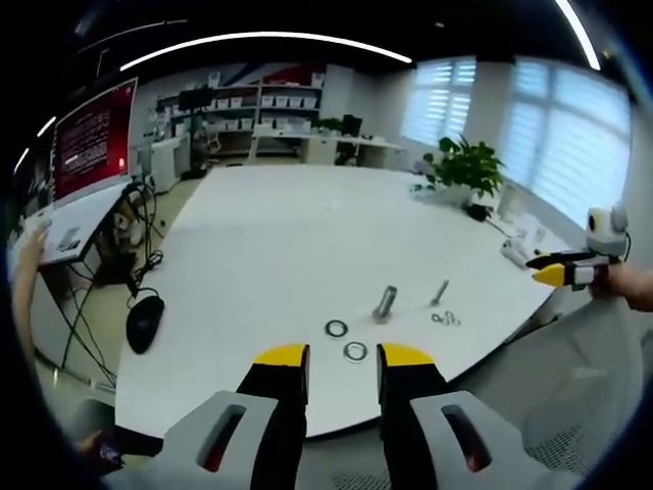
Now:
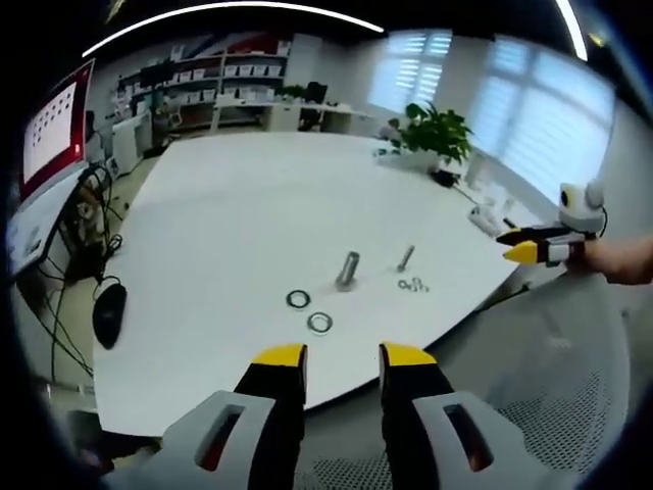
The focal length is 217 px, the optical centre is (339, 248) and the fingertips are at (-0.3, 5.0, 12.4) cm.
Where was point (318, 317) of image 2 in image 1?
[354, 346]
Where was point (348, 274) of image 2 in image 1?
[385, 307]
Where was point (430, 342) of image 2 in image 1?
[458, 373]
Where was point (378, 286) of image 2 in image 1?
[412, 319]
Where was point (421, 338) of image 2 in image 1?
[451, 369]
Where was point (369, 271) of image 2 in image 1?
[405, 304]
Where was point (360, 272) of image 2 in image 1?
[397, 305]
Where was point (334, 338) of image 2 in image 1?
[368, 366]
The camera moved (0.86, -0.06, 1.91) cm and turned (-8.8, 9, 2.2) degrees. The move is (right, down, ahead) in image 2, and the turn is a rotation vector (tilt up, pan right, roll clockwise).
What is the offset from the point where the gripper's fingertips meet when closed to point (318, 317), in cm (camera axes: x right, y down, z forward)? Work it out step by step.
Same point in image 1: (354, 346)
Lens distortion: small
Corrected for the turn = (354, 346) rotated by (8.8, -9, -2.2) degrees = (323, 308)
Shift in y = 308 − 317 = -9 px, too small to triangulate
Depth ≈ 29.6 cm
Right of the camera ≈ -3.0 cm
Down from the camera ≈ 9.8 cm
Offset = (right, down, depth) − fingertips = (-3.0, 9.8, 29.6) − (-0.3, 5.0, 12.4) = (-2.7, 4.8, 17.2) cm
Between the fingers? no
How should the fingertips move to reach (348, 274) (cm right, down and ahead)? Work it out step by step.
Same point in image 1: (385, 307)
Lens distortion: small
Corrected for the turn = (385, 307) rotated by (8.8, -9, -2.2) degrees = (351, 270)
Shift in y = 270 − 274 = -4 px, too small to triangulate
Depth ≈ 32.0 cm
Right of the camera = (x − centre x) × depth ÷ focal length = (348 − 339) × 32.0 ÷ 217 = 1.3 cm
Down from the camera = (y − centre y) × depth ÷ focal length = (274 − 248) × 32.0 ÷ 217 = 3.8 cm
Offset = (right, down, depth) − fingertips = (1.3, 3.8, 32.0) − (-0.3, 5.0, 12.4) = (1.6, -1.2, 19.6) cm
Between the fingers? no
